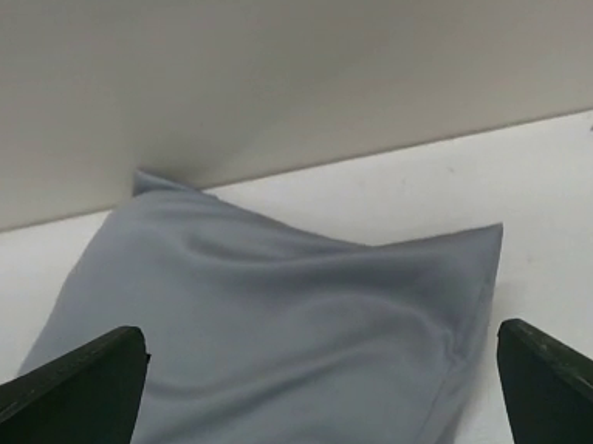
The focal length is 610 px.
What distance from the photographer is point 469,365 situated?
17.50 inches

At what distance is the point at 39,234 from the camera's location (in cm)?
72.6

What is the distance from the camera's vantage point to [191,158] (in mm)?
616

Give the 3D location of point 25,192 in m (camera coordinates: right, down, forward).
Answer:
(-0.290, -0.031, 0.680)

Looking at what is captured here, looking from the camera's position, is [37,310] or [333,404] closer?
[333,404]

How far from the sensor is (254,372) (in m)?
0.48

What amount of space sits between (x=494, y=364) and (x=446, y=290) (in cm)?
7.2

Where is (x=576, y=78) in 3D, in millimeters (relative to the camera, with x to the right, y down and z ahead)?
(233, -120, 497)

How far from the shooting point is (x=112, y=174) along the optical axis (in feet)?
2.11

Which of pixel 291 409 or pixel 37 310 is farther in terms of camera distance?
pixel 37 310

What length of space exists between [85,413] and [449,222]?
1.514 ft

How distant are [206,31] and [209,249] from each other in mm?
181

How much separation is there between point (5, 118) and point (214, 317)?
0.26 metres

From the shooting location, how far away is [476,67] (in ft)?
1.61

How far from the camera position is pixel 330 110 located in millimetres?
544

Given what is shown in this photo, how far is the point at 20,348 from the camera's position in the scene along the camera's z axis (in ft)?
2.13

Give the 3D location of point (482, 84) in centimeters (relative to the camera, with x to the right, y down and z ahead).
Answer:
(15.5, -11.5, 50.6)

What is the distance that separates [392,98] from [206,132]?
0.570 ft

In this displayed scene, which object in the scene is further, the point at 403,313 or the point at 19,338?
the point at 19,338

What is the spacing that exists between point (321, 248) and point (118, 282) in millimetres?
192

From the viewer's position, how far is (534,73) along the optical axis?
1.618ft
